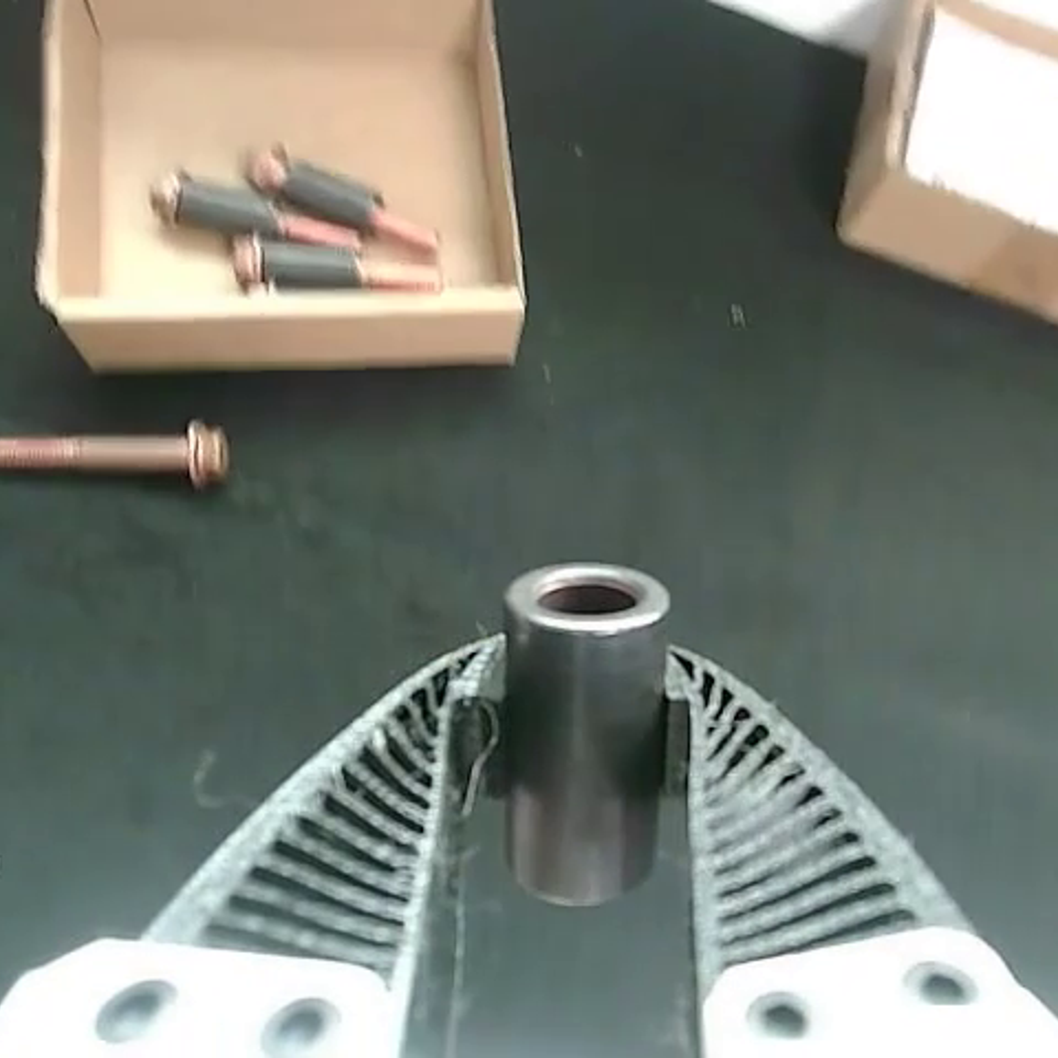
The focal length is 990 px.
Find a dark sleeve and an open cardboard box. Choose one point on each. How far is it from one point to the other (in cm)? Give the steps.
Dark sleeve: pixel (585, 739), depth ≈ 11.6 cm
Open cardboard box: pixel (289, 100), depth ≈ 40.8 cm
Gap across the image ≈ 24.2 cm
Depth gap = 40.8 - 11.6 = 29.2 cm
Straight-line distance = sqrt(gap across the image^2 + depth gap^2) = sqrt(24.2^2 + 29.2^2) = 37.9 cm
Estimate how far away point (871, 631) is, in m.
0.39
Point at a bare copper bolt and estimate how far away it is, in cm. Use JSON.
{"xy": [106, 452], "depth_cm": 33.8}
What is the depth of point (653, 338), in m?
0.41
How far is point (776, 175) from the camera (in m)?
0.45
